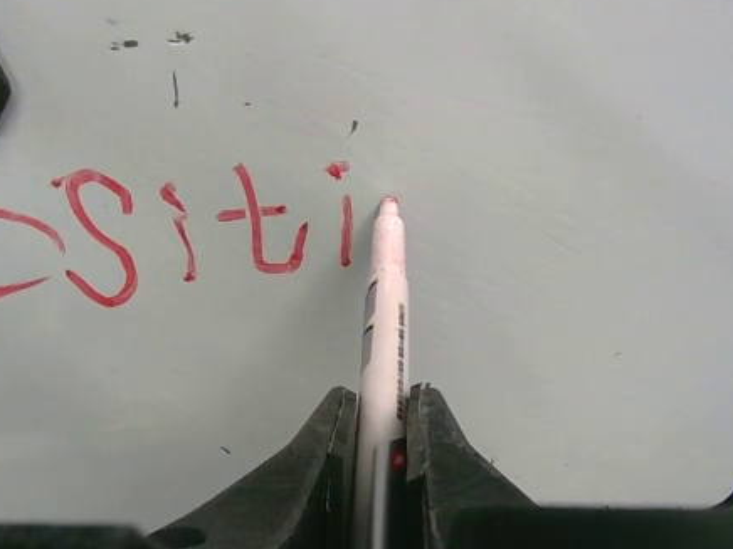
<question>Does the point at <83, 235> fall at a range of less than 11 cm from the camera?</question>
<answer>no</answer>
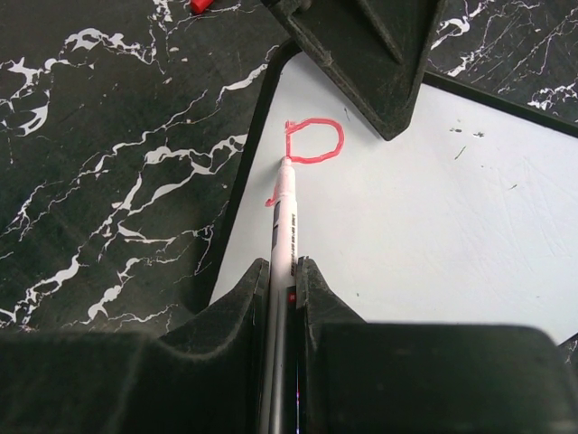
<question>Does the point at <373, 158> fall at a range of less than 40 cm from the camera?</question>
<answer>yes</answer>
